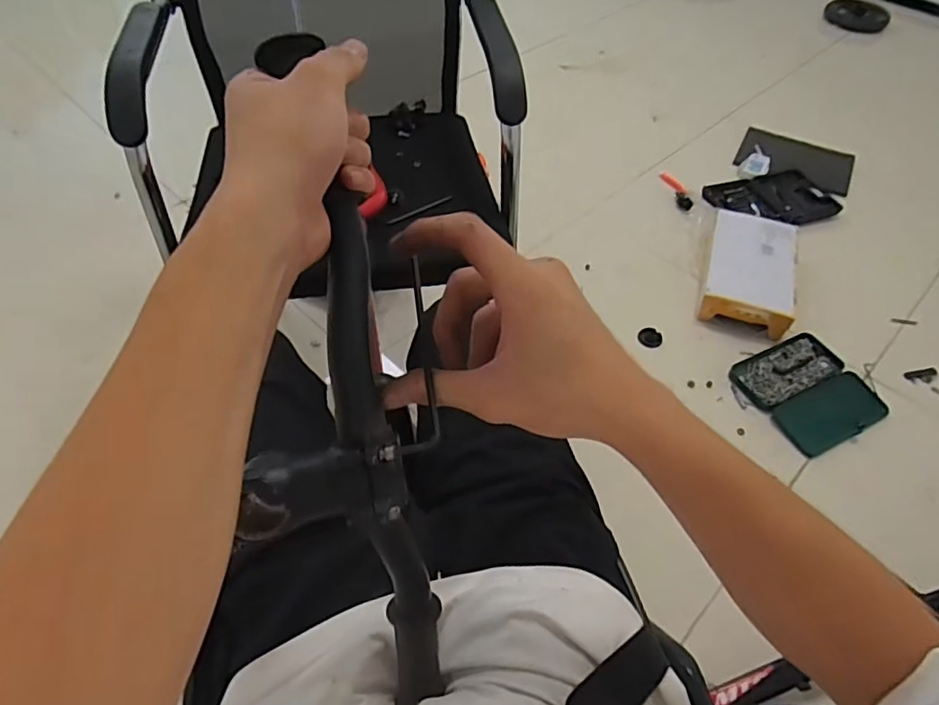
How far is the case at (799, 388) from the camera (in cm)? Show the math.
Edge pixels: (763, 350), (852, 437)
Real size ≈ 27.3 cm
Apparent size = √((852 - 763)² + (437 - 350)²) = 124 px
Focal length ≈ 580 px
Distance = focal length × real size / apparent size = 580 × 27.3 / 124 = 127.7 cm
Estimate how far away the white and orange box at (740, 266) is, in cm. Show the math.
Edge pixels: (772, 220), (772, 340)
Real size ≈ 29.5 cm
Apparent size = 340 - 220 = 120 px
Distance = focal length × real size / apparent size = 580 × 29.5 / 120 = 142.6 cm
